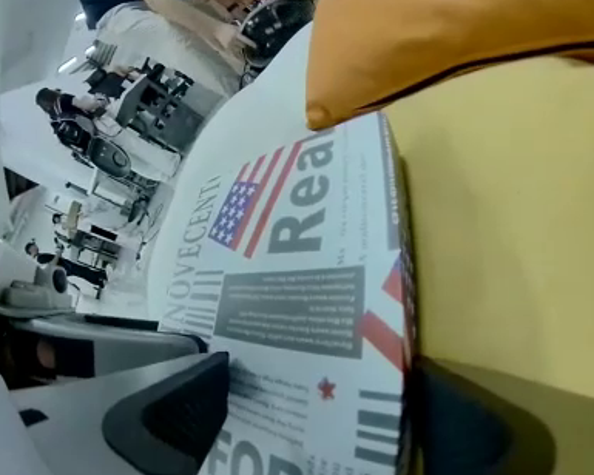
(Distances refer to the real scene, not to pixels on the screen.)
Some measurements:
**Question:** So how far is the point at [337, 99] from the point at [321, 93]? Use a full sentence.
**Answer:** A string stretched from the point at [337, 99] to the point at [321, 93] would measure 2.4 cm.

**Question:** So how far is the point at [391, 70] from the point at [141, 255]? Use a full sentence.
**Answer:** A string stretched from the point at [391, 70] to the point at [141, 255] would measure 199.8 cm.

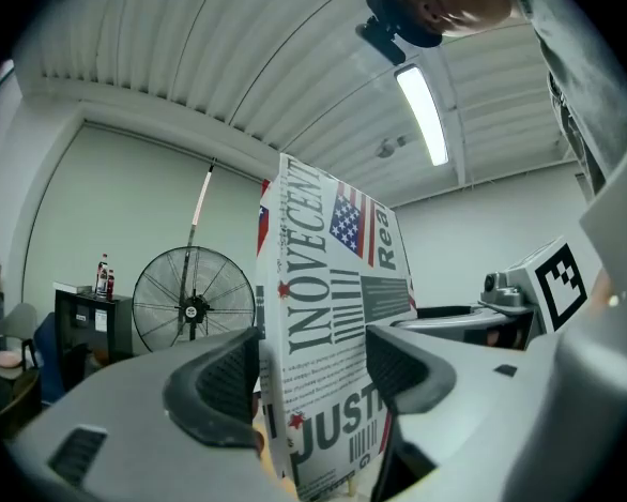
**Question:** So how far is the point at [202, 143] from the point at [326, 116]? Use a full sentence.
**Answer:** A string stretched from the point at [202, 143] to the point at [326, 116] would measure 132.7 cm.

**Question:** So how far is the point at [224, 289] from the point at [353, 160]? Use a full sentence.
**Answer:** A string stretched from the point at [224, 289] to the point at [353, 160] would measure 216.6 cm.

